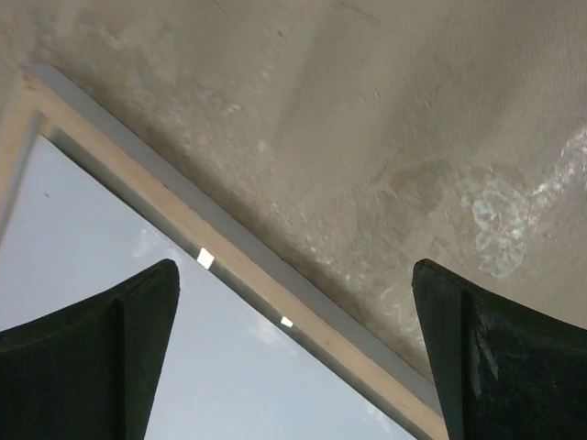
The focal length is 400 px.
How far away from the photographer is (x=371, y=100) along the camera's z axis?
0.185 meters

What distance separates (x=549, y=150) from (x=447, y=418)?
4.90 inches

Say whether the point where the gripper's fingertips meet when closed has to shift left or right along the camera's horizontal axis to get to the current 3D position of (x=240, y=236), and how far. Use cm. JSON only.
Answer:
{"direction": "left", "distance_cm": 3.0}

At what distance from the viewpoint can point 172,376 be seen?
0.932ft

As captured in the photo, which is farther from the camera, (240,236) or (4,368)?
(240,236)

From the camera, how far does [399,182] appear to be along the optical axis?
0.194m

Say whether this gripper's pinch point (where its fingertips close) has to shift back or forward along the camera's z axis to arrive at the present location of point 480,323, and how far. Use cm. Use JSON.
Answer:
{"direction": "back", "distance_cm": 5.5}

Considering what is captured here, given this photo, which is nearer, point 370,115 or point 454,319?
point 454,319

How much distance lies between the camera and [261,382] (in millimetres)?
262

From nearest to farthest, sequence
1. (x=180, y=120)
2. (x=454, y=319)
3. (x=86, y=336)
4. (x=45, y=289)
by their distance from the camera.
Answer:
(x=86, y=336) → (x=454, y=319) → (x=180, y=120) → (x=45, y=289)

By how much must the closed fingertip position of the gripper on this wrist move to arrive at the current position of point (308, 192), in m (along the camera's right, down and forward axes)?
(0.007, -0.032, 0.059)

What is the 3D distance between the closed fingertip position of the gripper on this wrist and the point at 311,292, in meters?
0.074

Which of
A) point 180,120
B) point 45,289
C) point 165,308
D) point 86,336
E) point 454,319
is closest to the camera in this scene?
point 86,336

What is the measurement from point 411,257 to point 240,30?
0.140 metres

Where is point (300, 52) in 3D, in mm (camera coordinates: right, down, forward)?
(3, -78, 187)

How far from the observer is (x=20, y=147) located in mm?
242

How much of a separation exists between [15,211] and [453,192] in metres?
0.278

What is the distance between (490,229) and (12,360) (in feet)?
0.620

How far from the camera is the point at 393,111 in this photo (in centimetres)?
18.4

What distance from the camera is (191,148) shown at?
0.219 meters

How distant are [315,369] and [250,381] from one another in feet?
0.161

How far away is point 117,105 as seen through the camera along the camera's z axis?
0.223 m

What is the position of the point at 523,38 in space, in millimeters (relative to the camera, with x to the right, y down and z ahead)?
(94, -74, 161)

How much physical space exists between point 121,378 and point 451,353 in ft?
0.294

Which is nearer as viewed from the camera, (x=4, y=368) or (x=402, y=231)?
(x=4, y=368)

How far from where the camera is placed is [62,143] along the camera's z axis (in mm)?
241

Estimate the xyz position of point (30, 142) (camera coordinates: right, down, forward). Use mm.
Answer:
(-160, -47, 243)
